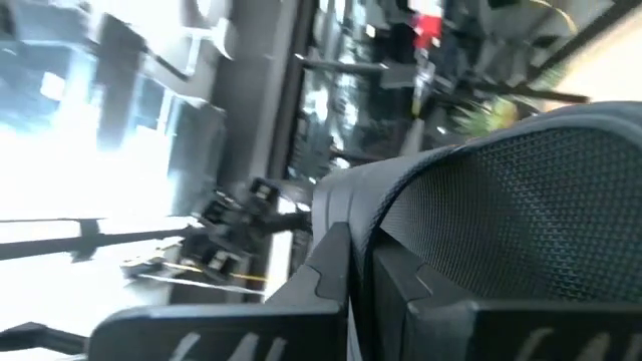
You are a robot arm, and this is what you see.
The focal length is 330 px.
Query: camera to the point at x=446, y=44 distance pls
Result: 2.39 metres.
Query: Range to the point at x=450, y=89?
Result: 3.14 metres.
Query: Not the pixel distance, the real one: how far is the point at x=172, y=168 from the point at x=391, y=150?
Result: 2.52 metres.
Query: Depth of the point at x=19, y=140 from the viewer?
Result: 1.62 metres.
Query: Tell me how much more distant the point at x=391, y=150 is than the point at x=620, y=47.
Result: 3.70 metres.
